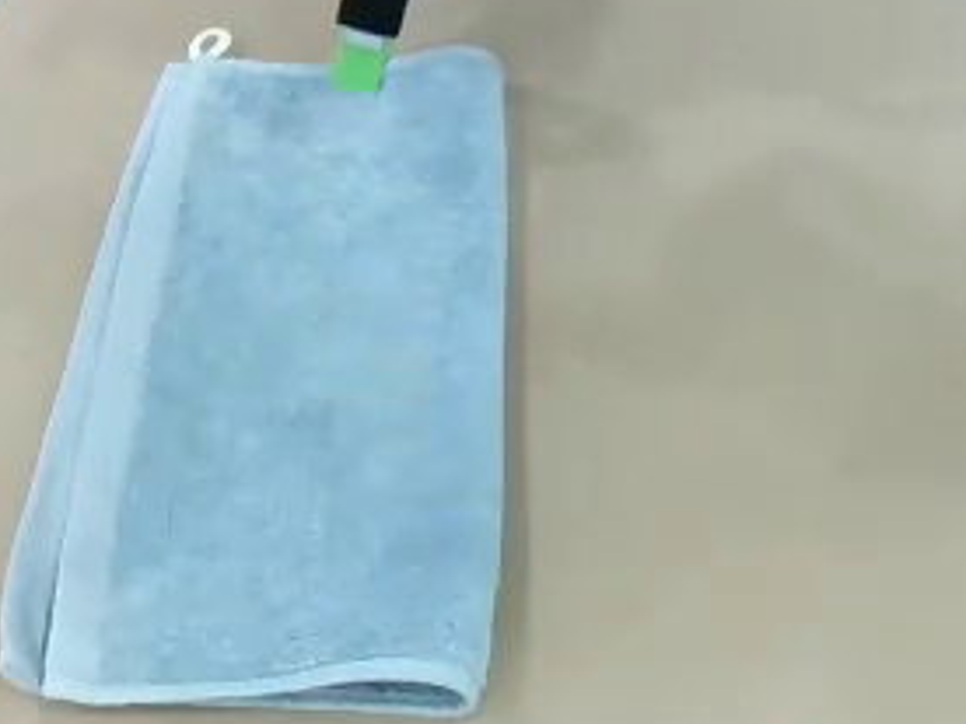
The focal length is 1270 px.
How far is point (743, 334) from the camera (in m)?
0.53
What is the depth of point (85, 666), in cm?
43.6
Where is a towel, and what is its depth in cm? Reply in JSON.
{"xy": [264, 505], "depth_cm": 47.6}
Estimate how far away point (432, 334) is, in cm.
52.2
